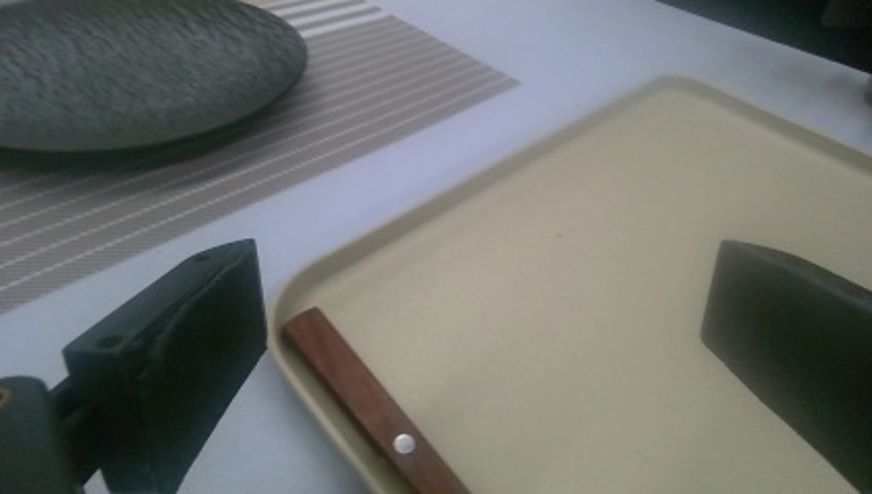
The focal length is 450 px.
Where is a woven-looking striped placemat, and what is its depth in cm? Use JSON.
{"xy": [309, 114], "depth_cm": 28.1}
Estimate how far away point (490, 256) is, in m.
0.214
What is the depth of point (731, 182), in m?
0.280
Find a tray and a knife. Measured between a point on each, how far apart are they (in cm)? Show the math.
Tray: pixel (576, 309), depth: about 19.9 cm
Knife: pixel (371, 406), depth: about 14.5 cm
Difference across the image: about 8.7 cm
Depth difference = 19.9 - 14.5 = 5.4 cm
Straight-line distance = sqrt(difference across the image^2 + depth difference^2) = sqrt(8.7^2 + 5.4^2) = 10.2 cm
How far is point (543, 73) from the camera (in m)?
0.369
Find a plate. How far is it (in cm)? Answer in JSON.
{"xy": [134, 66], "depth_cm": 28.2}
